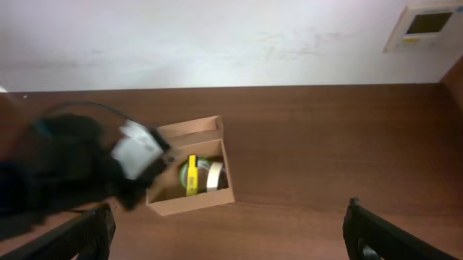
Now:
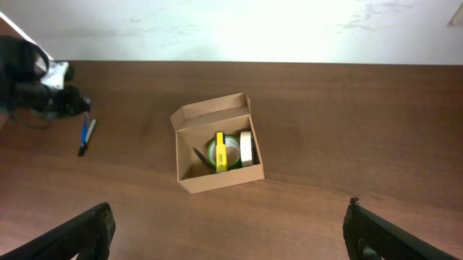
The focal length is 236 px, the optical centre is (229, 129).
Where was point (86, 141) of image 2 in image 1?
hidden
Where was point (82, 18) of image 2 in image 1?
[40, 50]
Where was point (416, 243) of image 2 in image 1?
on the gripper
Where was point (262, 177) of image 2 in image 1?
[232, 200]
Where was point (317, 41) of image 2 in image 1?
[276, 66]
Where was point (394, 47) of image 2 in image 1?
[343, 70]
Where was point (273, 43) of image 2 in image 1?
[236, 69]
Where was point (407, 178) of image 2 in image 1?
[366, 189]
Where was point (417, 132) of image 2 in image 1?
[370, 145]
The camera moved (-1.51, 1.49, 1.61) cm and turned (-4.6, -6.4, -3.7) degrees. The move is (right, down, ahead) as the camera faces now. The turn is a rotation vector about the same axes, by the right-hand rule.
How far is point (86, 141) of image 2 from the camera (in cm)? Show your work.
Same point in image 1: hidden, so can't triangulate
Estimated depth ≈ 75.3 cm
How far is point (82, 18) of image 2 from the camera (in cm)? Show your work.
Same point in image 1: (40, 50)
Lens distortion: small
Without the rotation = (40, 50) rotated by (4.6, 6.4, 3.7) degrees = (81, 25)
Parallax in y = 25 - 18 = 7 px, too small to triangulate
Estimated depth ≈ 78.6 cm
